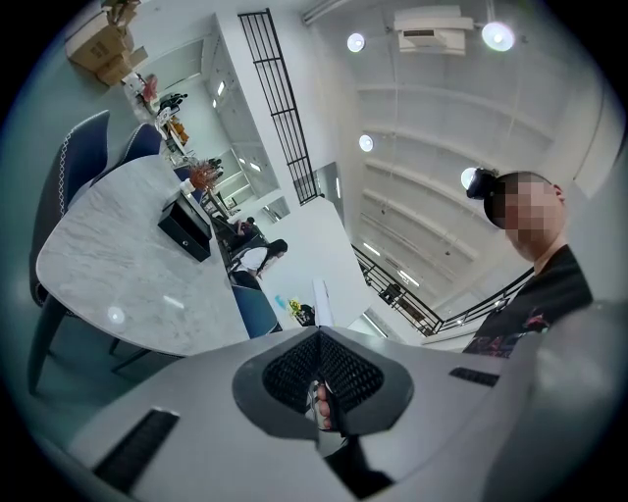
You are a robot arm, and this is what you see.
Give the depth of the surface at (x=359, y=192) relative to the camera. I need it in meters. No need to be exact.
~6.40 meters.
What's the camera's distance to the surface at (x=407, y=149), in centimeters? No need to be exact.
~353 centimeters.
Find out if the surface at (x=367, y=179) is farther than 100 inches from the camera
Yes.
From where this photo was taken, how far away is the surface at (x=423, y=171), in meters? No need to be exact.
~3.56 meters.
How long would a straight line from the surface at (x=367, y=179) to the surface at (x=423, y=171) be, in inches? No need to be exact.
~100 inches.
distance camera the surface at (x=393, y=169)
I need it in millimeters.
~4302 millimeters.
